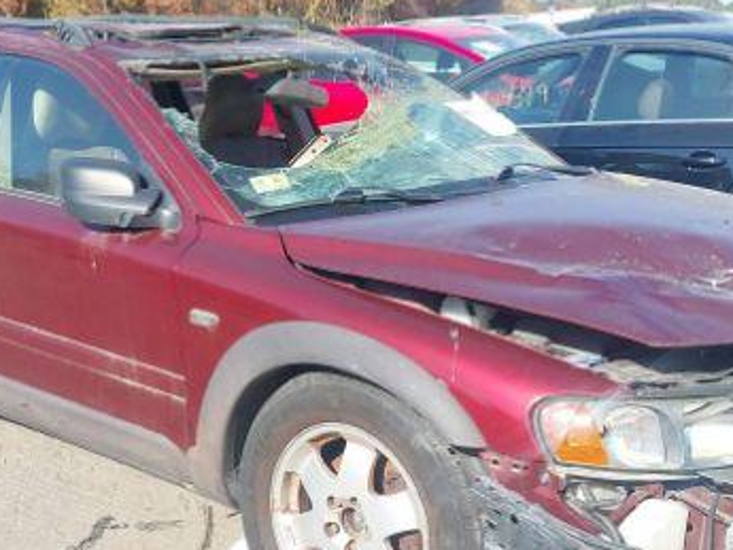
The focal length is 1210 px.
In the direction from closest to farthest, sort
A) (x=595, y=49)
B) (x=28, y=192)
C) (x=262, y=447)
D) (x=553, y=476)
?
(x=553, y=476)
(x=262, y=447)
(x=28, y=192)
(x=595, y=49)

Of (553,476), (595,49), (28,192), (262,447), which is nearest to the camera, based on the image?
(553,476)

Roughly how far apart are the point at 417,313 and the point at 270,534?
32.5 inches

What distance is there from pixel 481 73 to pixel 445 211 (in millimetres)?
4045

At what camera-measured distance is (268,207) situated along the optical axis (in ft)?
12.3

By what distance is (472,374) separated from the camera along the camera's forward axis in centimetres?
302

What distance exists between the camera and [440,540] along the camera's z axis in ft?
10.0

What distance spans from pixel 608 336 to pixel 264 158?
60.7 inches

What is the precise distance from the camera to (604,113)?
6837 mm

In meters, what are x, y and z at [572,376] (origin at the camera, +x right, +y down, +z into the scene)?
(0.51, 0.25, 2.97)

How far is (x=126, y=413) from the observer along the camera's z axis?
12.9 feet

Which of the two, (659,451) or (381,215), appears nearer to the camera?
(659,451)

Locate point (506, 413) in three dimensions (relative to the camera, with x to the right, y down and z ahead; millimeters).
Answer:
(342, 337, 2947)

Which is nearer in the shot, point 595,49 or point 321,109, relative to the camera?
point 321,109

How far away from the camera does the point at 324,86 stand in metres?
4.52

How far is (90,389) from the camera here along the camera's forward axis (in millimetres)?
4033

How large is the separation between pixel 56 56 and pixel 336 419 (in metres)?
1.78

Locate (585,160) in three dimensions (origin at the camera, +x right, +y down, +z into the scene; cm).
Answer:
(122, -64, 679)

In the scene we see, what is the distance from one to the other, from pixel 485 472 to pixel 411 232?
817 millimetres

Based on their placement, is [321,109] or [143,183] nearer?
[143,183]

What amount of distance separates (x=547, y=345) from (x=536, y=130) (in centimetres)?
407

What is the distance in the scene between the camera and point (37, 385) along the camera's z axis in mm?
4225

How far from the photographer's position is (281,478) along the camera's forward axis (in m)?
3.45
